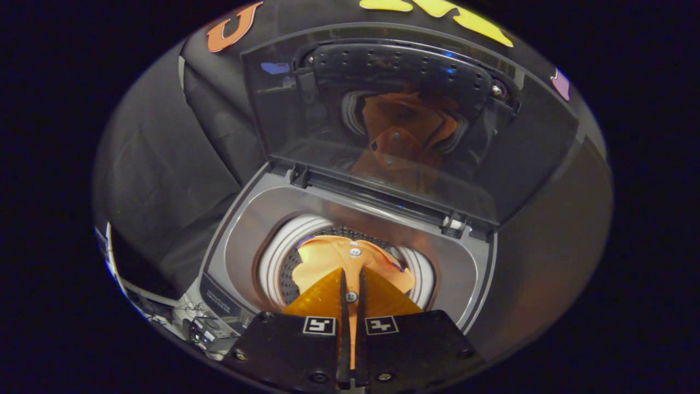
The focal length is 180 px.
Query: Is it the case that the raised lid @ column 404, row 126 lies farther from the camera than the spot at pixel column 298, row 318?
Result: yes
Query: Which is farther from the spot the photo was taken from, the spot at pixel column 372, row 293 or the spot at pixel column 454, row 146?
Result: the spot at pixel column 454, row 146
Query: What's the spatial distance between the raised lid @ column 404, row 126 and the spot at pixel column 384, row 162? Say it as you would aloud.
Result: fifty-seven millimetres
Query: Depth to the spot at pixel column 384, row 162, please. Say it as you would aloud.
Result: one hundred ninety-seven millimetres
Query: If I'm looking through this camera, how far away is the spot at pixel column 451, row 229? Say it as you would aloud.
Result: one hundred ninety-nine millimetres
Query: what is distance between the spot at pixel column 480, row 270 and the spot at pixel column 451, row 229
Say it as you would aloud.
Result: eighty-one millimetres
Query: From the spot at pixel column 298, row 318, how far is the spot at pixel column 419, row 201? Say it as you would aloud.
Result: one hundred ninety-six millimetres
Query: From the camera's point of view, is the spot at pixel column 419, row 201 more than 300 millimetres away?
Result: no
